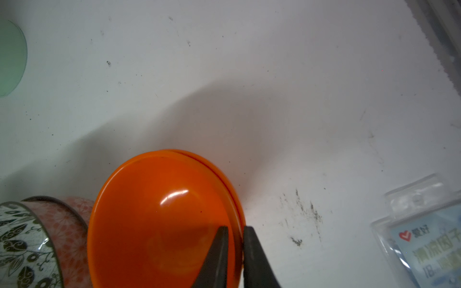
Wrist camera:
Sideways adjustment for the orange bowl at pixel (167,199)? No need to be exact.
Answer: Left 5cm
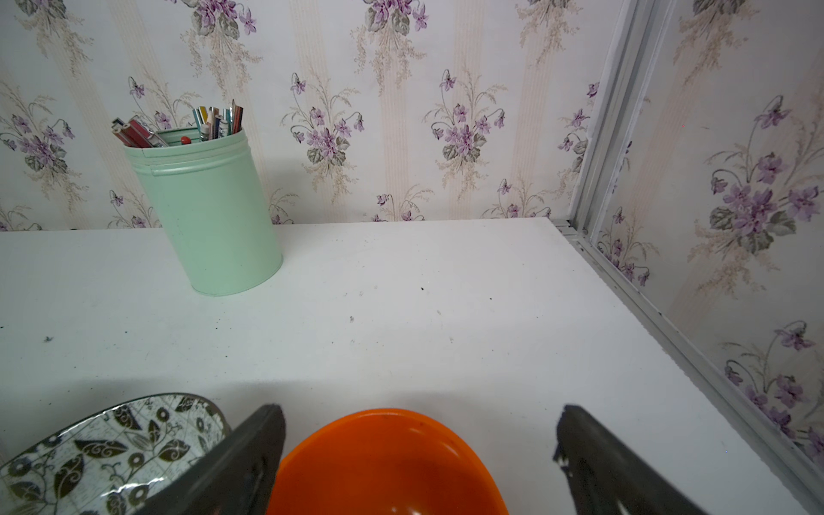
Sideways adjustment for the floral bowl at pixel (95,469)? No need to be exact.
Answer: Left 17cm
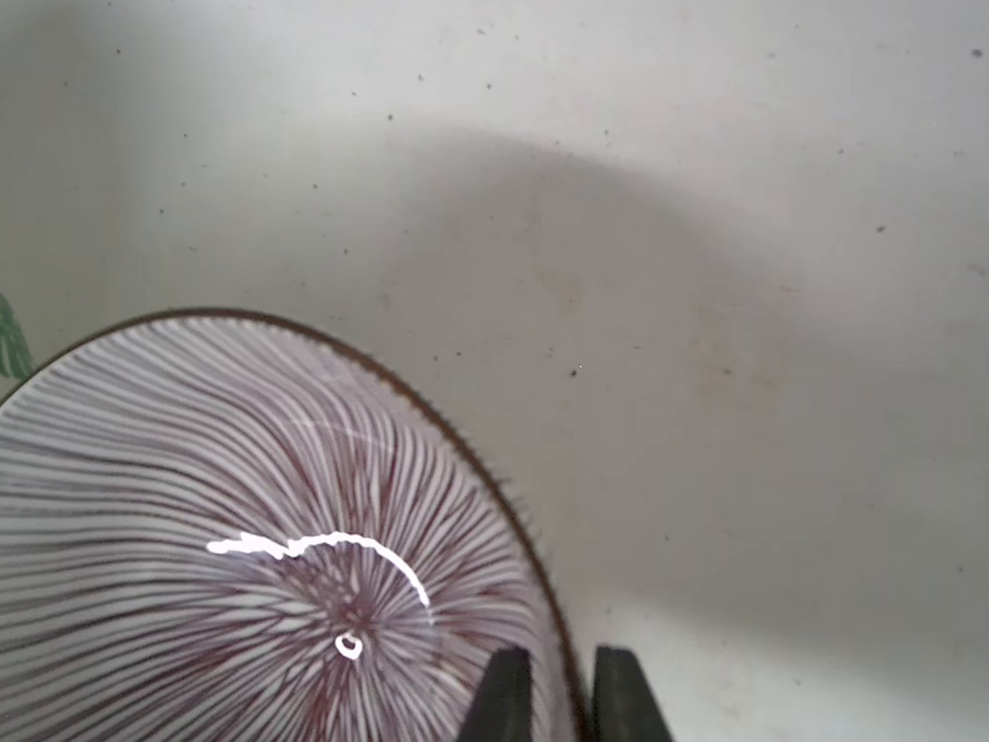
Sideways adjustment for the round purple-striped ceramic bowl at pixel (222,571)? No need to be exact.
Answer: Left 6cm
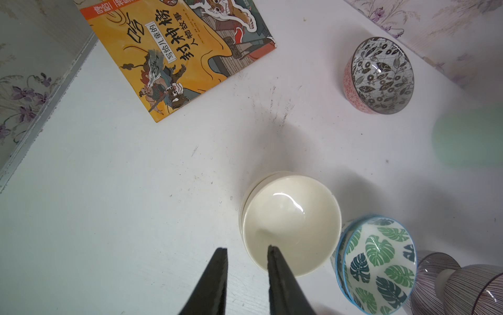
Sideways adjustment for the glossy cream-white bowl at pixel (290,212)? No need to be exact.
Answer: Right 6cm
